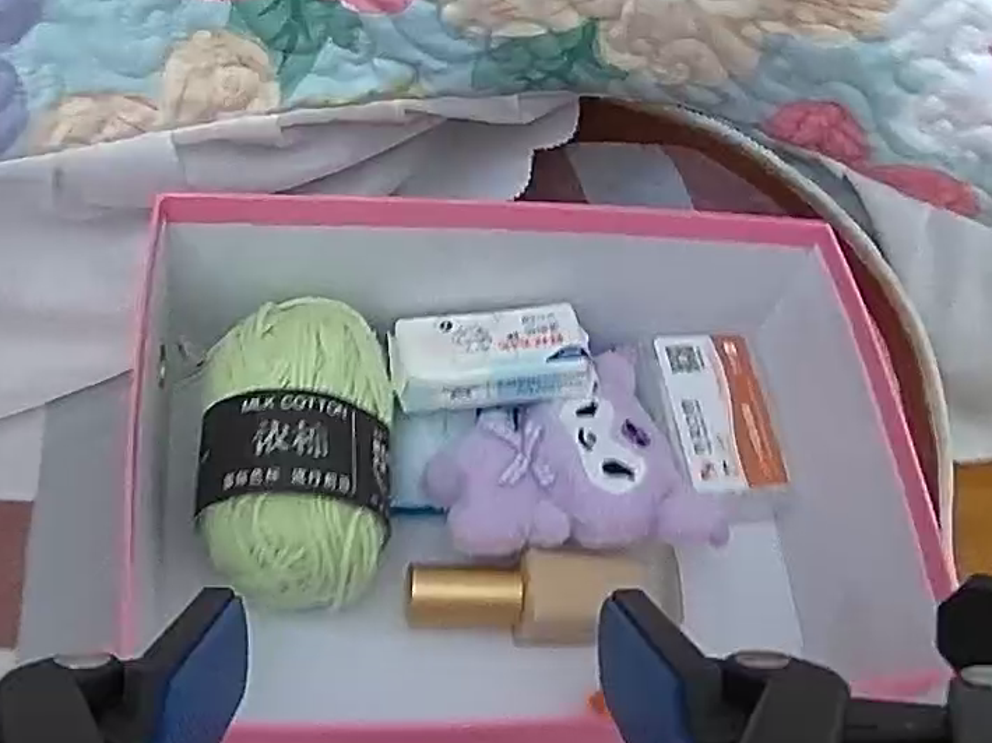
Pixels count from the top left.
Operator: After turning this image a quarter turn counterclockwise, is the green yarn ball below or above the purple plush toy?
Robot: Below.
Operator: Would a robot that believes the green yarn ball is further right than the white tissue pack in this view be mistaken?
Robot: Yes.
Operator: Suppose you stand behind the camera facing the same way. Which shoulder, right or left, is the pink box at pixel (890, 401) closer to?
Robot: Right.
